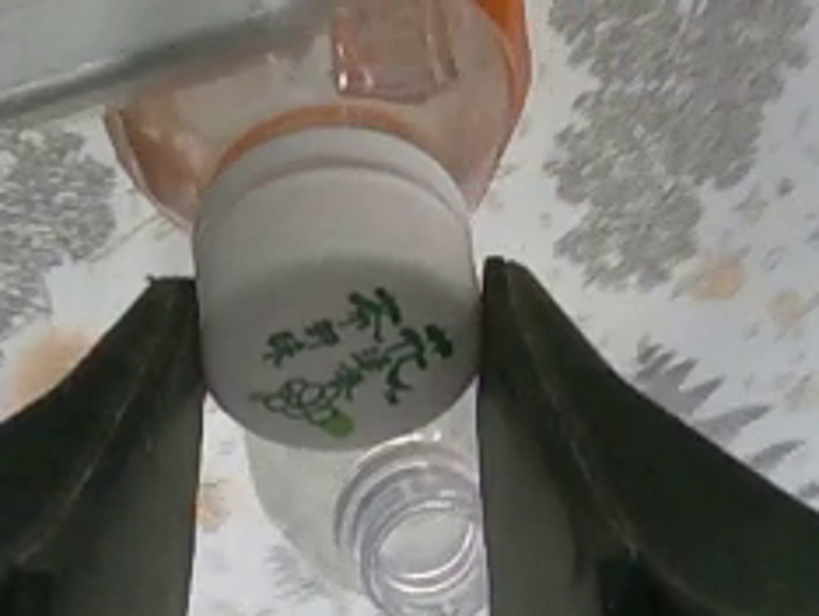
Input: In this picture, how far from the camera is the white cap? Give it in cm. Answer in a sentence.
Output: The scene depth at the white cap is 13.7 cm.
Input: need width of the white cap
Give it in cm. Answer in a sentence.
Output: A grasp on the white cap requires a jaw opening of about 2.8 cm.
